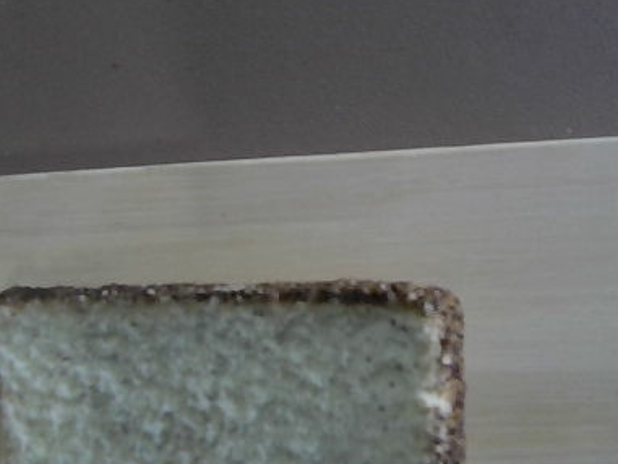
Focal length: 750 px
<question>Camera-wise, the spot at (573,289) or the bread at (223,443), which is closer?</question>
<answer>Should be the bread at (223,443).</answer>
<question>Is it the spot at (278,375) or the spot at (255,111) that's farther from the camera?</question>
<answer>The spot at (255,111), by depth.</answer>
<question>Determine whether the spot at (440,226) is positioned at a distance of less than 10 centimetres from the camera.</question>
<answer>no</answer>
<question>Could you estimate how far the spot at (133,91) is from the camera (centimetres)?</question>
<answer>That's 20.2 centimetres.</answer>
